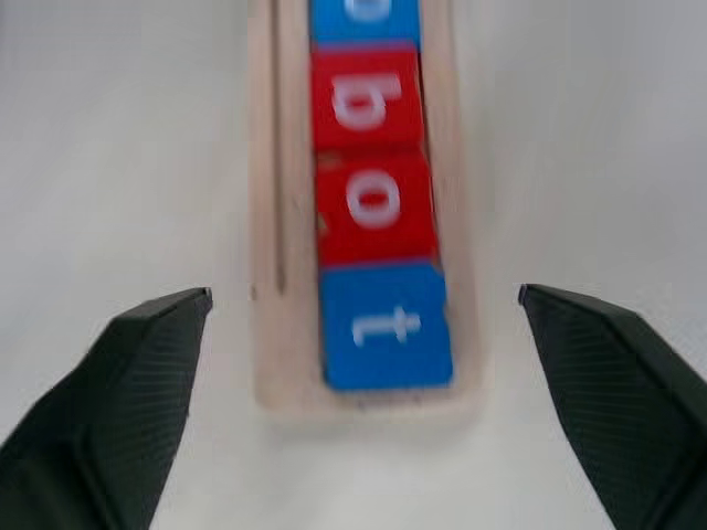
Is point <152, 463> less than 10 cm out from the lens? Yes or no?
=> yes
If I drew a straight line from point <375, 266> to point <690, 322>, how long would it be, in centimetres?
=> Looks like 10 cm.
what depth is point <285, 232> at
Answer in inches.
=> 5 in or so.
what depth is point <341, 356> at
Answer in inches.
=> 4 in or so.
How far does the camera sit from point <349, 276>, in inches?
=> It's roughly 5 in from the lens.
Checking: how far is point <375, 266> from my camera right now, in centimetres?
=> It's 12 cm away.
